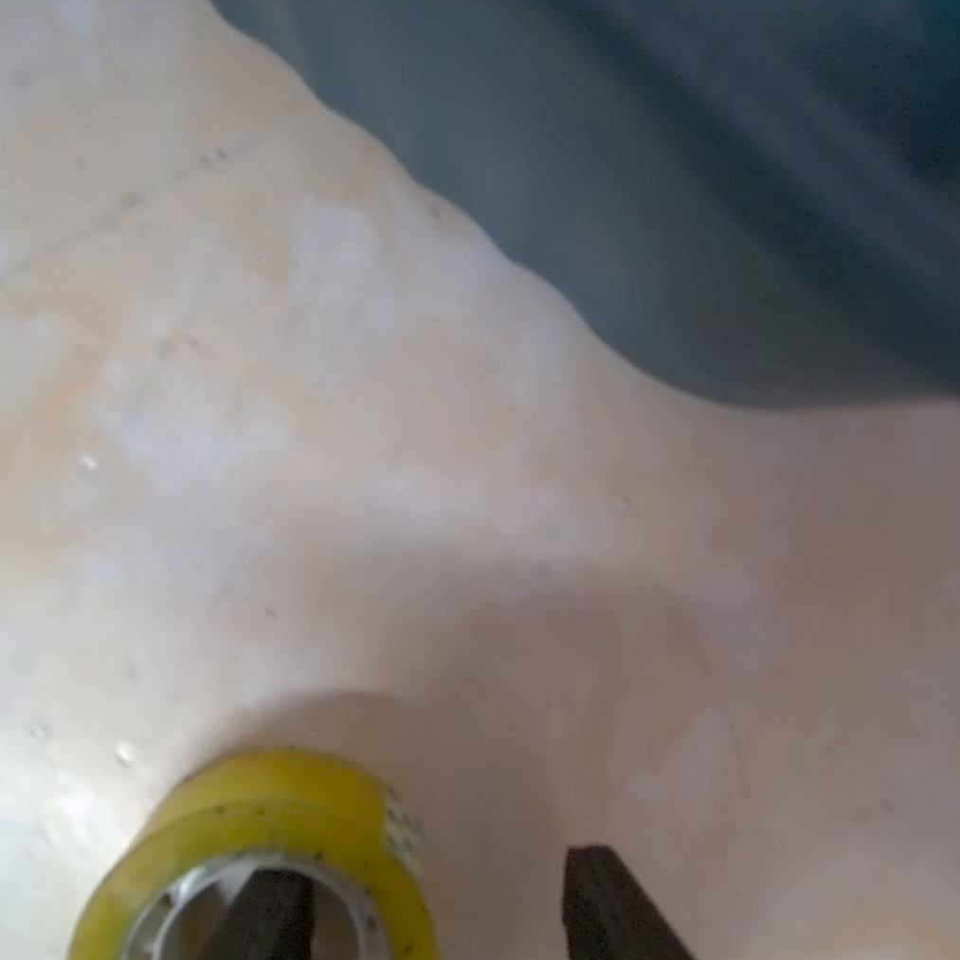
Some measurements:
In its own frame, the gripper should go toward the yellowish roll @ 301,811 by 17 millimetres to the left and 20 millimetres up.
